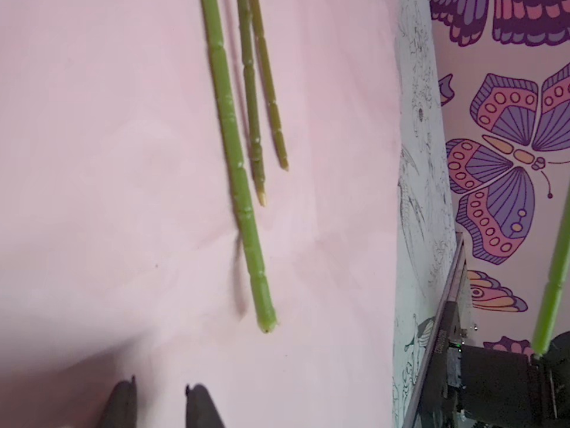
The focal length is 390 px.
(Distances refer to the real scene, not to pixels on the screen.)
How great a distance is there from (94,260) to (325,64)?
16.2 centimetres

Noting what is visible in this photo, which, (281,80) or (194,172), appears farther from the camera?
(281,80)

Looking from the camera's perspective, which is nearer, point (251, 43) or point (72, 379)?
point (72, 379)

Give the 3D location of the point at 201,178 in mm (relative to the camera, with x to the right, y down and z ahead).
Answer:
(-25, -10, 116)

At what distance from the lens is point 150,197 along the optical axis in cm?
9.5

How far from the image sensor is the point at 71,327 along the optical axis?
77 mm

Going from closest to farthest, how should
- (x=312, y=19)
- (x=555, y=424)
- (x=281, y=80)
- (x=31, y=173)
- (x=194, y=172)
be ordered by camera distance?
1. (x=31, y=173)
2. (x=194, y=172)
3. (x=281, y=80)
4. (x=312, y=19)
5. (x=555, y=424)

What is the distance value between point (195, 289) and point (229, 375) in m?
0.032

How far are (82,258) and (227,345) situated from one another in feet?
0.207

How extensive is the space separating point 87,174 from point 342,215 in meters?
0.157

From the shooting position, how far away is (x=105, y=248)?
84 mm

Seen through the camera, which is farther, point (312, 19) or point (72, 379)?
point (312, 19)

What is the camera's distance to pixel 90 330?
0.082 metres

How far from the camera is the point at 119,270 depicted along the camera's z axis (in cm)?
8.8

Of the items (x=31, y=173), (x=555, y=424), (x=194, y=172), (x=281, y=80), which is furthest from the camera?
(x=555, y=424)

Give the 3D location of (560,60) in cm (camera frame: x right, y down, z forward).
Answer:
(34.3, -19.3, 64.7)

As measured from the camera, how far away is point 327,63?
0.692ft

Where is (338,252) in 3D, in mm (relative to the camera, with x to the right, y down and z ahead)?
(23, 17, 212)

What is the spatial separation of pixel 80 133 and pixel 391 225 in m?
0.284

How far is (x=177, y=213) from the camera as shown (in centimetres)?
10.5

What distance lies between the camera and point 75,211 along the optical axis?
0.248 feet

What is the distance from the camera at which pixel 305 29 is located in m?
0.188

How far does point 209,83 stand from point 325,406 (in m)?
0.137
